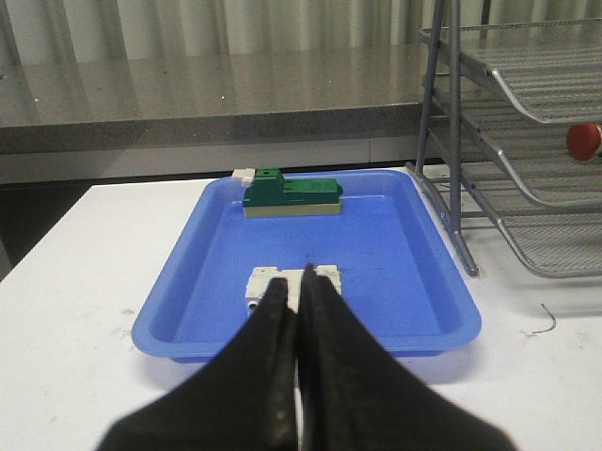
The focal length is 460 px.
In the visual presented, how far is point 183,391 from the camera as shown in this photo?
68 mm

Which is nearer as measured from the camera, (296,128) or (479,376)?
(479,376)

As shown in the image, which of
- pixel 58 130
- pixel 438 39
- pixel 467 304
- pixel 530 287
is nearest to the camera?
pixel 467 304

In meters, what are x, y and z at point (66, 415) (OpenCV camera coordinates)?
(-0.161, 0.145, 0.318)

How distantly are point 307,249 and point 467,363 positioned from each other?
201 mm

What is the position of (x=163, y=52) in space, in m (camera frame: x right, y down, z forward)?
(-0.358, -0.395, 1.198)

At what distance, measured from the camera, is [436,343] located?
1.050 feet

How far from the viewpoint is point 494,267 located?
1.466 feet

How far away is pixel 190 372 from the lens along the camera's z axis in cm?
34.5

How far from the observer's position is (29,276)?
1.571 feet

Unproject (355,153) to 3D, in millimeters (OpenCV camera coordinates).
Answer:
(80, -77, 689)

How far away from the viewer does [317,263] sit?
0.464 metres

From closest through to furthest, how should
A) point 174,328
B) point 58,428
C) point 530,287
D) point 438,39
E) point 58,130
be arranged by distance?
point 58,428, point 174,328, point 530,287, point 438,39, point 58,130

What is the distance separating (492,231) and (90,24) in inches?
43.84

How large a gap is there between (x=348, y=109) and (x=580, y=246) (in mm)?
336

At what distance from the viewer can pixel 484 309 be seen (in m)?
0.393

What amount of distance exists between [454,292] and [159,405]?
13.30 inches

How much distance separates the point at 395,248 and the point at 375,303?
0.093m

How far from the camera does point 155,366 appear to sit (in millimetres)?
354

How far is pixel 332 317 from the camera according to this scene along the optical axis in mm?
95

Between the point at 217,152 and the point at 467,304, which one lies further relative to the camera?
the point at 217,152

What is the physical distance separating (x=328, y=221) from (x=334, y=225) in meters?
0.012

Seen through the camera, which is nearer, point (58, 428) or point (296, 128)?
point (58, 428)
